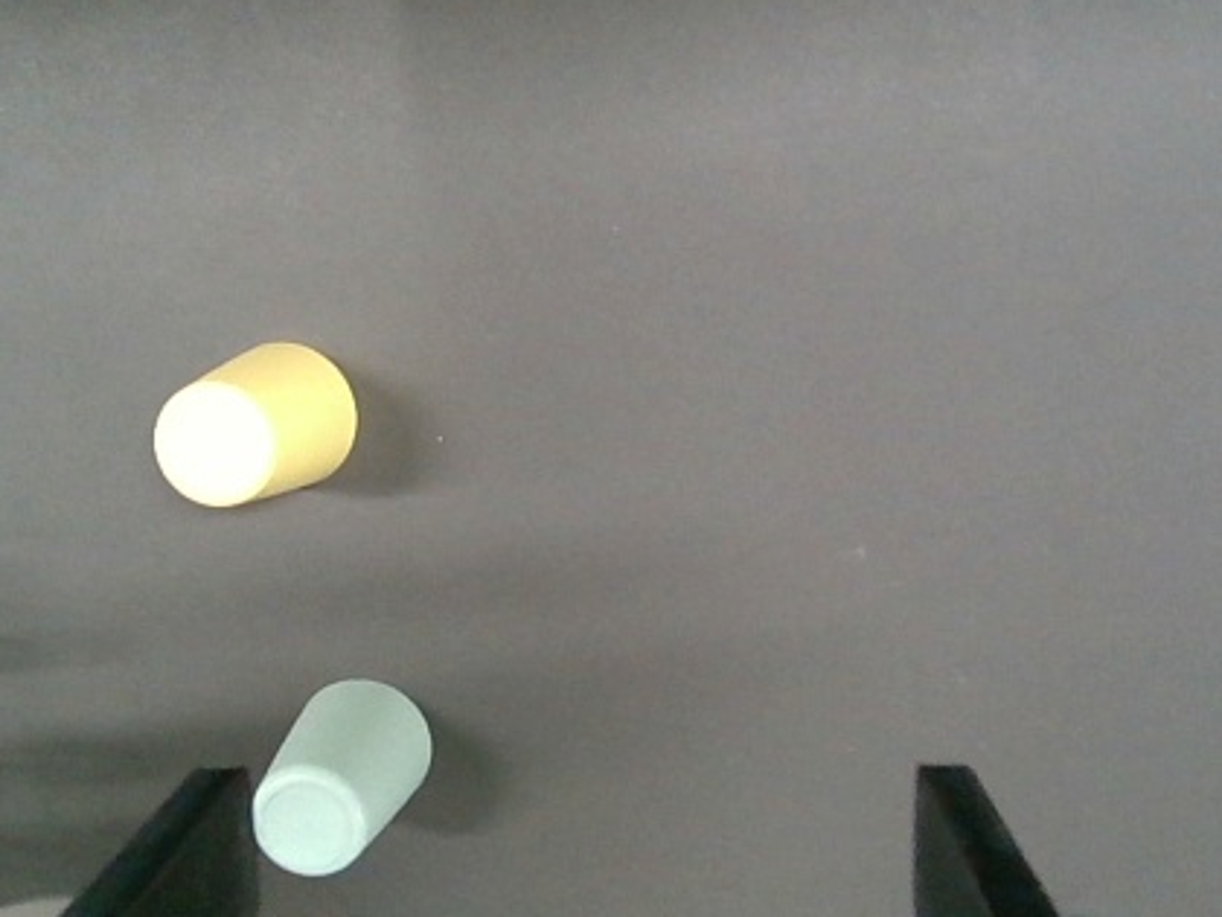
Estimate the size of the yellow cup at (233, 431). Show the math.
Real span ≈ 9.9 cm
Edge pixels: (159, 457), (349, 393)
Apparent span = √((349 − 159)² + (457 − 393)²) = 200 px
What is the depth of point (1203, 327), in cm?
54.3
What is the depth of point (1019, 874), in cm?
12.2
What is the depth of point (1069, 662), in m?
0.575
